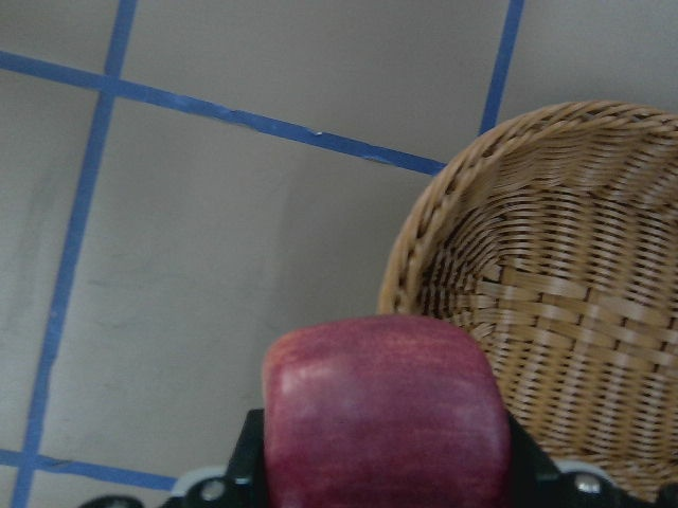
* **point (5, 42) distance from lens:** 289 mm
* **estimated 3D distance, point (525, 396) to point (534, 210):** 123 mm
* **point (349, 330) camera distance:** 153 mm
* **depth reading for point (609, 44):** 327 mm
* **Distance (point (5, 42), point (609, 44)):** 380 mm
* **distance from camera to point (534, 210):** 318 mm
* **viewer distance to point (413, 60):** 314 mm
